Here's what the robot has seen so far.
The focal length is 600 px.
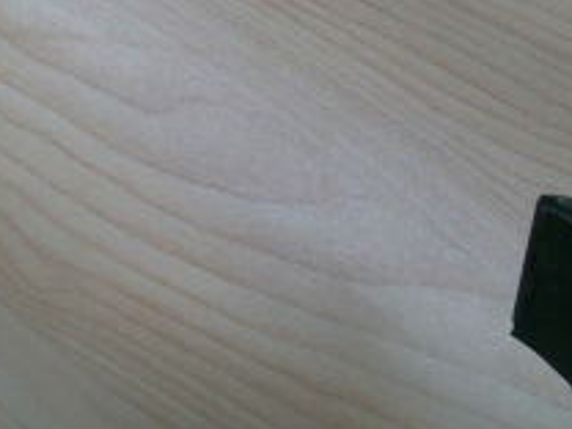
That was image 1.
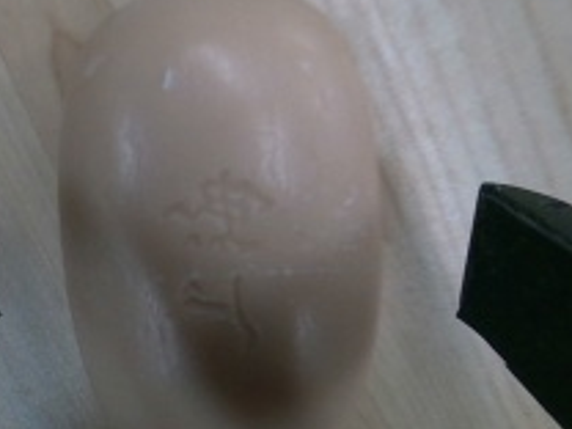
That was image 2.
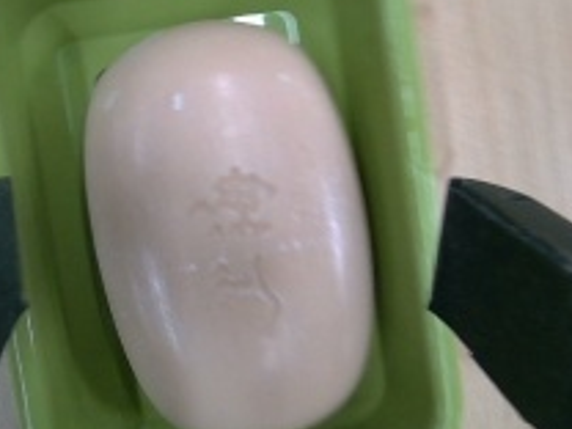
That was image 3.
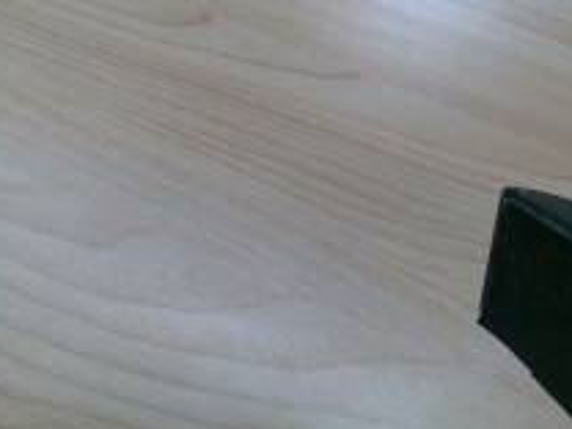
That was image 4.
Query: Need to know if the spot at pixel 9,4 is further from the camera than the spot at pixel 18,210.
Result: Yes.
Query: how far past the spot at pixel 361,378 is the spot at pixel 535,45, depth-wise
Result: 7cm.
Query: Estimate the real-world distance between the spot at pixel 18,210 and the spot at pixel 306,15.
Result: 14cm.
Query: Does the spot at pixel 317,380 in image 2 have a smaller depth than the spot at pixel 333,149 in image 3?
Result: Yes.
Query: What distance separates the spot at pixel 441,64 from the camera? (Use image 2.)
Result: 12cm.
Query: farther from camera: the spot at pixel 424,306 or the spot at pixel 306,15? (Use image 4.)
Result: The spot at pixel 306,15.
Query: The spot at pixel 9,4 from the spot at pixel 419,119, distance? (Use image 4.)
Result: 17cm.
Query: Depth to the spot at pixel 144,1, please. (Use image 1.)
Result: 18cm.
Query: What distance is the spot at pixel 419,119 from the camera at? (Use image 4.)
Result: 23cm.
